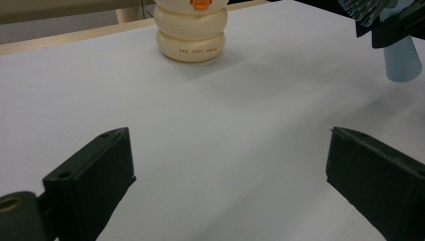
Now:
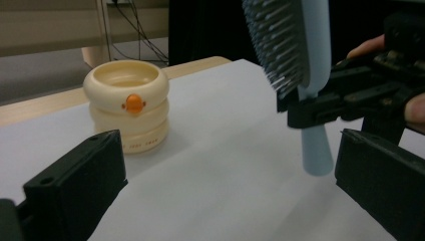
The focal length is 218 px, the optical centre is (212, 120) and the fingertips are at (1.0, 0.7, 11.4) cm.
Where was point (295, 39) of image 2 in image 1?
out of view
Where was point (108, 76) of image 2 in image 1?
out of view
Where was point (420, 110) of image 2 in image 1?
out of view
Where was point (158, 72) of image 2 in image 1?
out of view
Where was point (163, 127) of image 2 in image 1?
[221, 38]
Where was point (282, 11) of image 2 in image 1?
out of view
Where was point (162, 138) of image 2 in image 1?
[220, 50]
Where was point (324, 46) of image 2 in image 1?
out of view
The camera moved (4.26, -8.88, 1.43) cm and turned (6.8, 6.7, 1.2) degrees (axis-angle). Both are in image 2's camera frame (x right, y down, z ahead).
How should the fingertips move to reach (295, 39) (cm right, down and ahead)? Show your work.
Match in image 1: out of view, so can't triangulate
Depth ≈ 12.7 cm
Right of the camera = (x − centre x) × depth / focal length = (295 − 212) × 12.7 / 218 = 4.8 cm
Down from the camera = (y − centre y) × depth / focal length = (39 − 120) × 12.7 / 218 = -4.7 cm
From the fingertips = (right, down, depth) − fingertips = (4.8, -4.7, 12.7) − (1.0, 0.7, 11.4) = (3.8, -5.4, 1.3) cm
Between the fingers? no
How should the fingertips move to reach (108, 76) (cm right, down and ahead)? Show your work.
Match in image 1: out of view, so can't triangulate
Depth ≈ 29.4 cm
Right of the camera = (x − centre x) × depth / focal length = (108 − 212) × 29.4 / 218 = -14.0 cm
Down from the camera = (y − centre y) × depth / focal length = (76 − 120) × 29.4 / 218 = -5.9 cm
From the fingertips = (right, down, depth) − fingertips = (-14.0, -5.9, 29.4) − (1.0, 0.7, 11.4) = (-15.0, -6.6, 18.0) cm
Between the fingers? no
